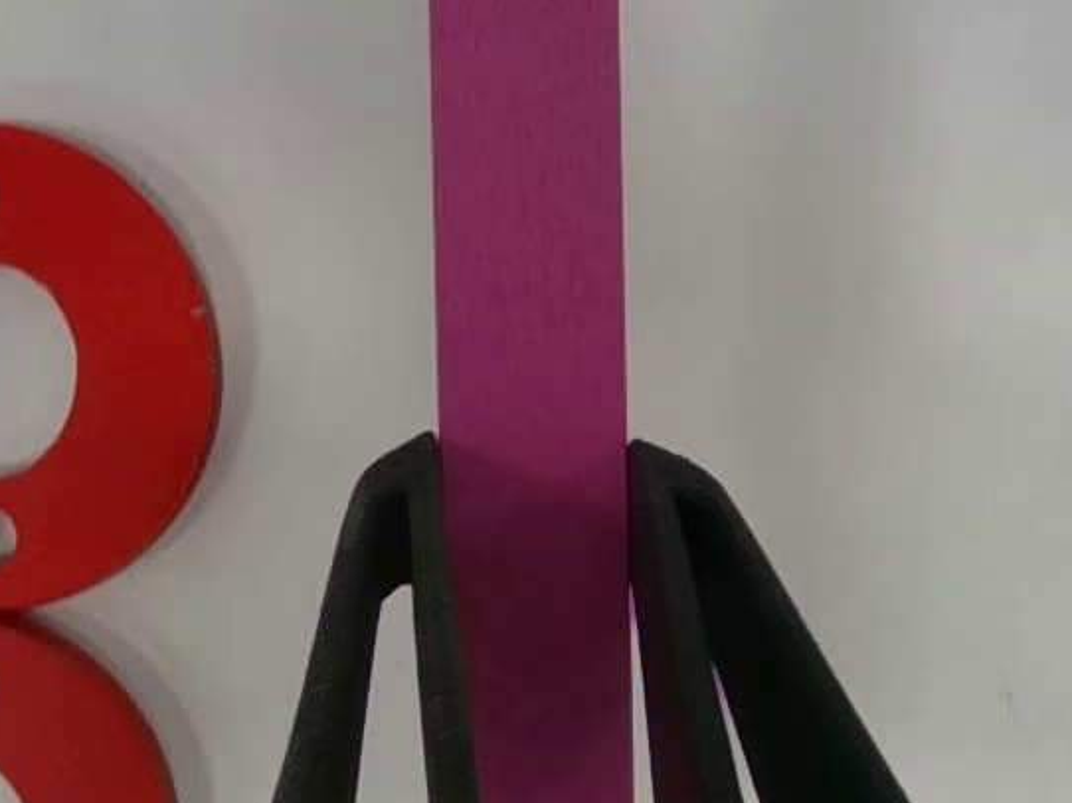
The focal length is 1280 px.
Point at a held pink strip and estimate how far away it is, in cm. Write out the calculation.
Pixel: (529, 234)
Endpoints: (438, 408), (626, 404)
Span in the image = √((626 − 438)² + (408 − 404)²) = 188 px
Actual span ≈ 1.8 cm
Distance from the camera = focal length × actual span ÷ span in the image = 1280 × 1.8 ÷ 188 = 12.3 cm
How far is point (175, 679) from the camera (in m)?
0.197
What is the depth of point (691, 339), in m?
0.196
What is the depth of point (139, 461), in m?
0.188
